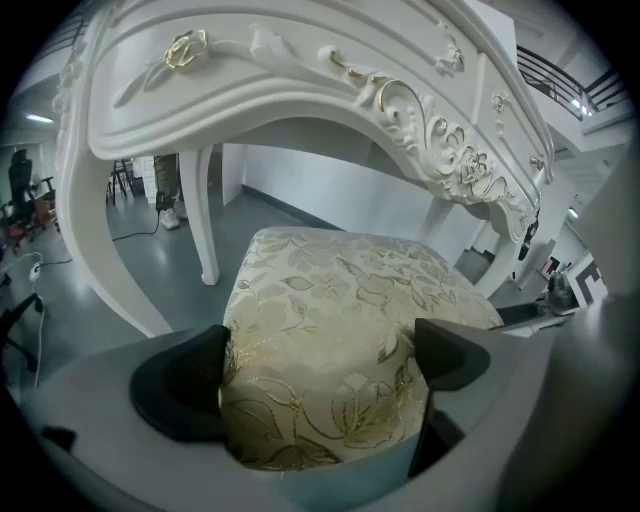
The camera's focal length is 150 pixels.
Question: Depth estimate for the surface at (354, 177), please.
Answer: 955 millimeters

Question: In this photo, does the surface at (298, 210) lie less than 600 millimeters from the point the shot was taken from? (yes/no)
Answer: no

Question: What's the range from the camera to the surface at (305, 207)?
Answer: 1293 millimeters

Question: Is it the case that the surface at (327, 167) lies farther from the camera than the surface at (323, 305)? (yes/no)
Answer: yes

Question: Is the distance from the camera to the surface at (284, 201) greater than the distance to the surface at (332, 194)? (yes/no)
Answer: yes

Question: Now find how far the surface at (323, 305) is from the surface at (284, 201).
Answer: 1479 millimeters

